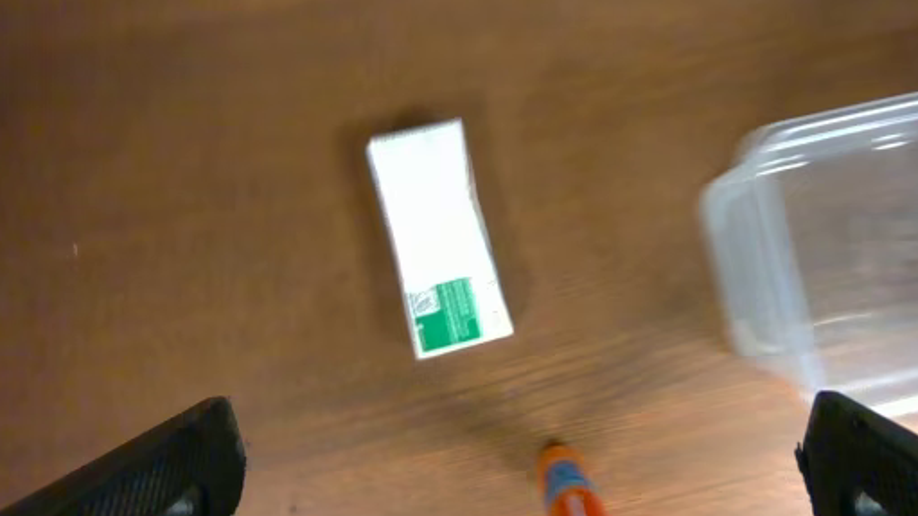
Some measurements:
Determine the length of the green-and-white box located at (421, 162). Use centimeters. Reply in plain English. Answer: Roughly 12.0 centimetres at its longest.
